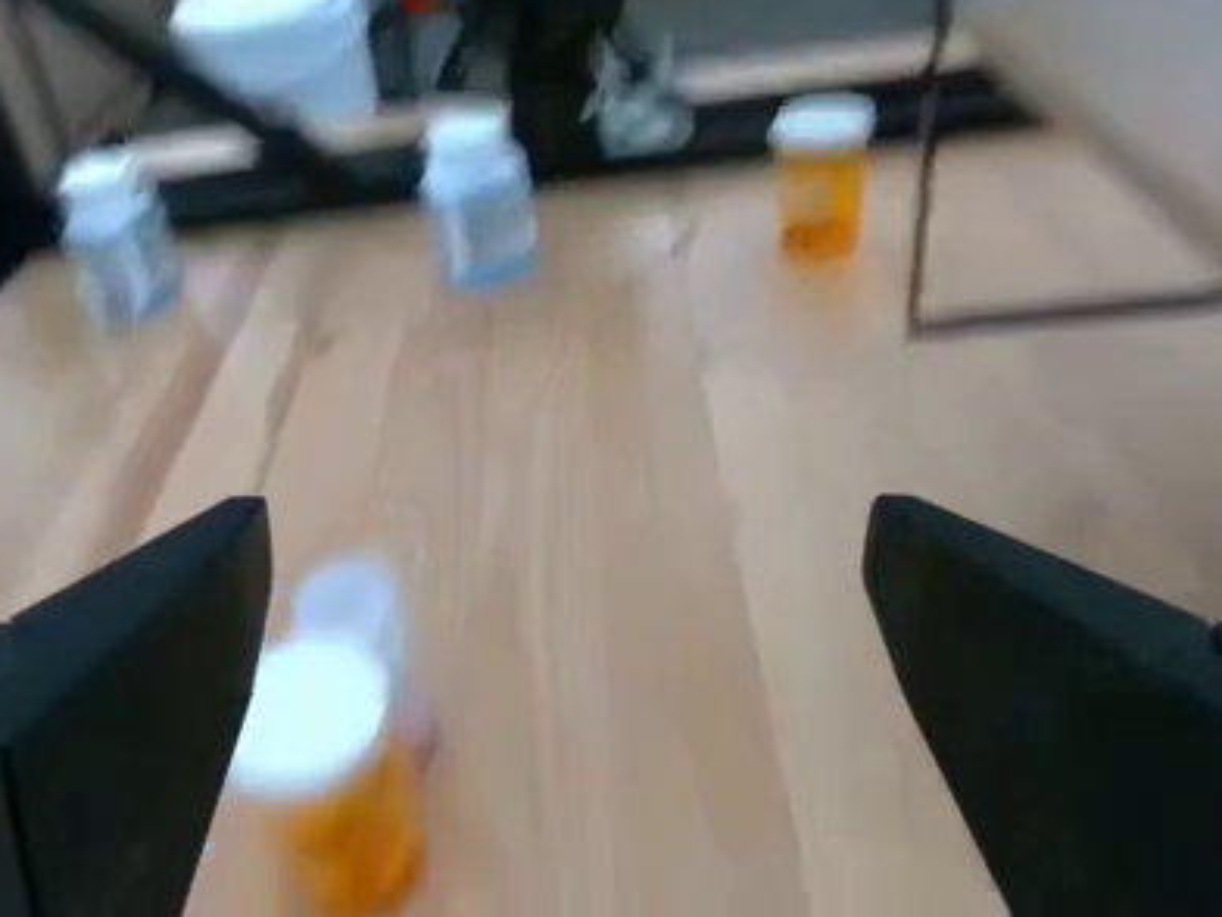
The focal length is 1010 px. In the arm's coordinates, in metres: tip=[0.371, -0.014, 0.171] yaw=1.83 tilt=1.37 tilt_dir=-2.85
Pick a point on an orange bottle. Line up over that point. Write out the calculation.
Orange bottle: at (316, 762)
Spot straight below the gripper: below the picture
Gap right in the picture ≈ -0.067 m
Gap up in the picture ≈ 0.065 m
Picture right, in the arm's axes = (cos(yaw), sin(yaw)) = (cos(1.83), sin(1.83)) = (-0.256, 0.967)
Picture up, in the arm's axes = (-sin(yaw), cos(yaw)) = (-0.967, -0.256)
Move = gap right × picture right + gap up × picture up = -0.067 × (-0.256, 0.967) + 0.065 × (-0.967, -0.256) = (-0.046, -0.081) m
Target = tip + move = (0.371, -0.014) + (-0.046, -0.081) = (0.325, -0.095) m
Distance to move = √((-0.046)² + (-0.081)²) = 0.093 m
Lined up before moving (within 0.02 m)? 0.093 ≥ 0.02, so no
